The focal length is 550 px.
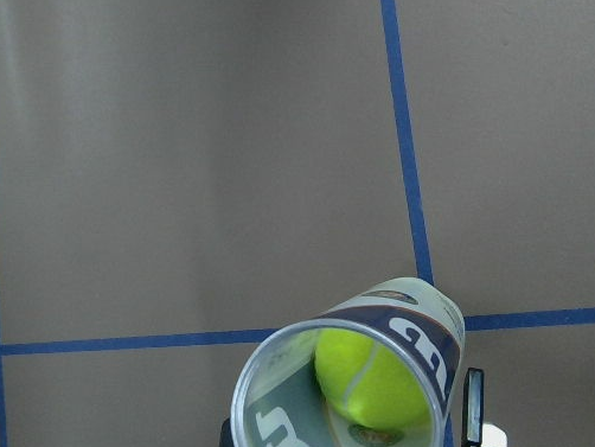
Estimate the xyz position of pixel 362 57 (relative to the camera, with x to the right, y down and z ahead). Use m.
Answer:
(0.048, -0.123, 0.411)

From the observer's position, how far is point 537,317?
36.8cm

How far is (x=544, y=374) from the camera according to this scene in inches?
14.38

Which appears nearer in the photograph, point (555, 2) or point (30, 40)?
point (555, 2)

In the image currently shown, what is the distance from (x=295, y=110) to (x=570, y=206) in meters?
0.204

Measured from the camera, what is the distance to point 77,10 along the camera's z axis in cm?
49.2

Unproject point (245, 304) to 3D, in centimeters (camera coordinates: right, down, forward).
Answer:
(-4.1, 6.4, 43.1)

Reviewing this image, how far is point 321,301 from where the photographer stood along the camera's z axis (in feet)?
1.356

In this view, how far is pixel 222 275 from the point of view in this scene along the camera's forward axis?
43.9 centimetres

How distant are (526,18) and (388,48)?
0.093m

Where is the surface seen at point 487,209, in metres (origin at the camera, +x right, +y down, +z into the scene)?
(0.130, -0.010, 0.380)

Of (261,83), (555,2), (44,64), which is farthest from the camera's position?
(44,64)

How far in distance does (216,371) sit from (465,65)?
29.7 cm

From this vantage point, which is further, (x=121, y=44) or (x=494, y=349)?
(x=121, y=44)

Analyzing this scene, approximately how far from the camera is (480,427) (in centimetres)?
22.9

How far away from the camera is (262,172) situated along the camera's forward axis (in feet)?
1.417

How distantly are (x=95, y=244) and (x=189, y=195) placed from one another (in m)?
0.102

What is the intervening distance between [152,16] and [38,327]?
299mm

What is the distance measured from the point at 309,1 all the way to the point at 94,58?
0.664 ft

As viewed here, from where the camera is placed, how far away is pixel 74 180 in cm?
48.7

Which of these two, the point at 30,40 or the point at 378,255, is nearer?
the point at 378,255

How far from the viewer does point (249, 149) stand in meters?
0.436

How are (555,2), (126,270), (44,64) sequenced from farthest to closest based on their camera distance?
(44,64)
(126,270)
(555,2)
